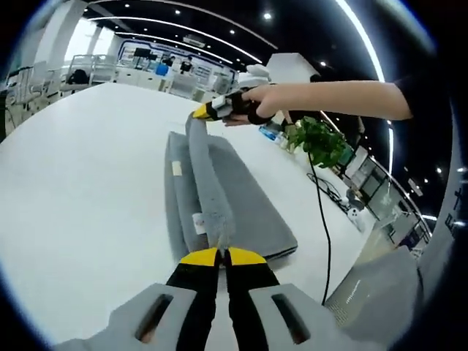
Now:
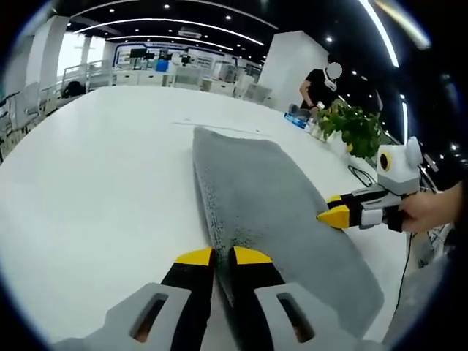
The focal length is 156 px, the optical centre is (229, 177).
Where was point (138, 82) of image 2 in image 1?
[137, 82]
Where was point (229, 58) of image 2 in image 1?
[228, 71]
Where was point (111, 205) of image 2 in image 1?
[118, 149]
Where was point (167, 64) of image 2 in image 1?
[167, 69]
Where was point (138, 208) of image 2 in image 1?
[132, 152]
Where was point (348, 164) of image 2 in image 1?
[308, 173]
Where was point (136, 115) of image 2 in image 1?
[136, 110]
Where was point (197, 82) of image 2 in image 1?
[191, 90]
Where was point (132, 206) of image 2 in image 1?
[129, 151]
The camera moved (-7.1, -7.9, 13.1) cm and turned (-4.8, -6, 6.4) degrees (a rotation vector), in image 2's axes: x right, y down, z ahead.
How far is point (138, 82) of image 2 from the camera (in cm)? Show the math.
Same point in image 1: (137, 82)
Lens distortion: too large to triangulate
Estimated depth ≈ 175.4 cm
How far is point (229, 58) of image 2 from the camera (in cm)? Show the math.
Same point in image 1: (228, 71)
Lens distortion: too large to triangulate
Estimated depth ≈ 507.3 cm
